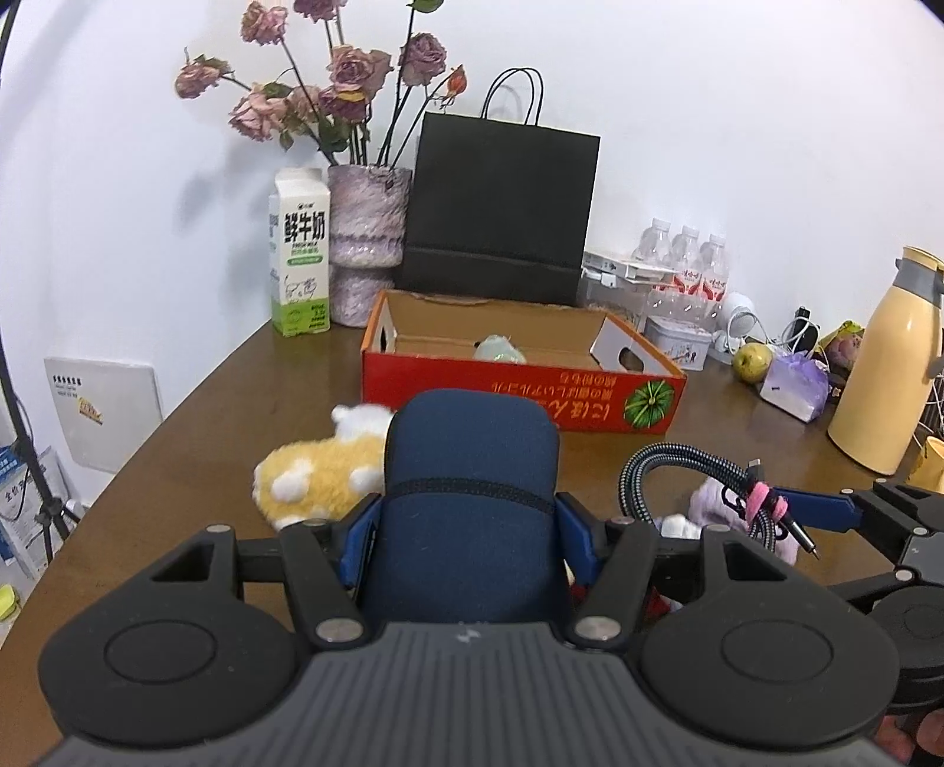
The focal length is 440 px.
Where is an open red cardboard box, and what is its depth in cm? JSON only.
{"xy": [527, 380], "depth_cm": 40.3}
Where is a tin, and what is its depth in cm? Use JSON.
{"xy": [678, 342], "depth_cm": 64.1}
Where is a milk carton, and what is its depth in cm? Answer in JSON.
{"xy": [299, 253], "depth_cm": 54.3}
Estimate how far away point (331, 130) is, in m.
0.509
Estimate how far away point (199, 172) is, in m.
0.614
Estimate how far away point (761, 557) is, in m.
0.074
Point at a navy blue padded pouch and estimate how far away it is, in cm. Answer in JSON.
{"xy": [469, 472], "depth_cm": 14.1}
